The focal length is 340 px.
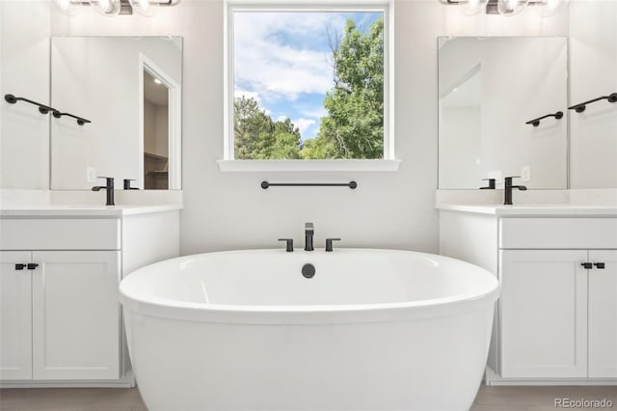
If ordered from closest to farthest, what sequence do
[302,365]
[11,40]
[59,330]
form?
[302,365] < [59,330] < [11,40]

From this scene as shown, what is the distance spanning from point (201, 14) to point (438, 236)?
1949 mm

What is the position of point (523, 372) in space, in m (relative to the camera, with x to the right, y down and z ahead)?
(0.94, 0.73, 1.50)

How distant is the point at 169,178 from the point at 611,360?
2.37 m

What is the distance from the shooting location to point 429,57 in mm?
2049

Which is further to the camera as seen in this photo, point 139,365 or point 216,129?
point 216,129

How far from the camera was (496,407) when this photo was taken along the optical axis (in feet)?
4.73

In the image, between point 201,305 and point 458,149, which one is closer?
point 201,305

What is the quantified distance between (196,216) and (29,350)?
0.96m

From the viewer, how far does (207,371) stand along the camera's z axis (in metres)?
0.96

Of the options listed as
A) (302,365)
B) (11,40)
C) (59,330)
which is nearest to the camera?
(302,365)

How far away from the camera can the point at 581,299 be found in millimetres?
1480

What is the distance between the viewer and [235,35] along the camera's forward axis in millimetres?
2205

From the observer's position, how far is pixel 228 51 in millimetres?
2172

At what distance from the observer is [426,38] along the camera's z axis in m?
2.05

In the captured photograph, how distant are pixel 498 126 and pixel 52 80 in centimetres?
268

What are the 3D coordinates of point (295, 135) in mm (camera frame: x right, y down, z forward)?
(-85, -458, 2238)

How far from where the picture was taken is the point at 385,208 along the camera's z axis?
2.06m

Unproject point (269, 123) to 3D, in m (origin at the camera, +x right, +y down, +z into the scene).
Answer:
(-0.25, -0.54, 2.23)

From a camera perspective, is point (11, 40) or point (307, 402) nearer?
point (307, 402)

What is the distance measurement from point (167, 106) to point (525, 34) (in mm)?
2227

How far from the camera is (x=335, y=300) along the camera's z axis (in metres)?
1.82

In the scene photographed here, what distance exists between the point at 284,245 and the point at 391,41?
1.41 meters
